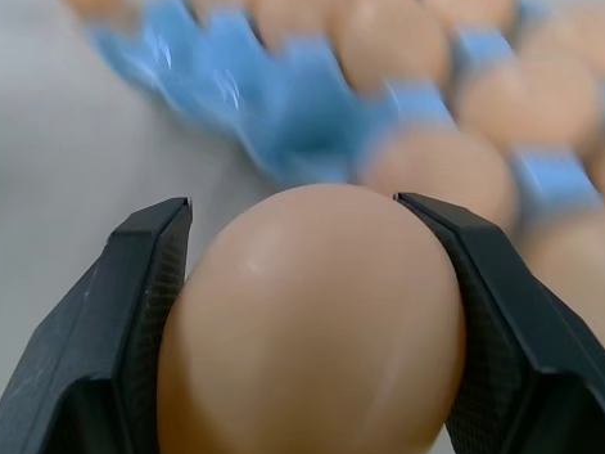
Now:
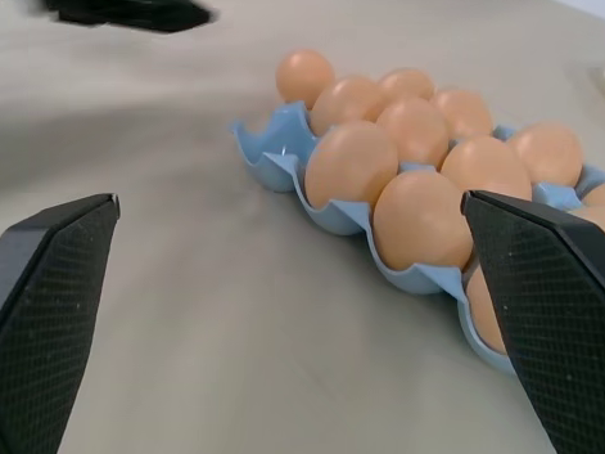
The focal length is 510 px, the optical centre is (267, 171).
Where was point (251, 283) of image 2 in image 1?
hidden
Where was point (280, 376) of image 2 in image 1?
hidden
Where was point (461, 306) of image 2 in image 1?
hidden
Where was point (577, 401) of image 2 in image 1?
on the gripper
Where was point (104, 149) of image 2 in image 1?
out of view
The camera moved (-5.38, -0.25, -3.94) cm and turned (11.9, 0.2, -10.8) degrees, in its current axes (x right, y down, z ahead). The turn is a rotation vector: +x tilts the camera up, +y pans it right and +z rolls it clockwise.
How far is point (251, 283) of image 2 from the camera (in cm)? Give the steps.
Same point in image 1: hidden, so can't triangulate
Depth ~ 22.8 cm
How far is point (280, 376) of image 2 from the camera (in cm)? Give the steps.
Same point in image 1: hidden, so can't triangulate
Depth ~ 18.9 cm
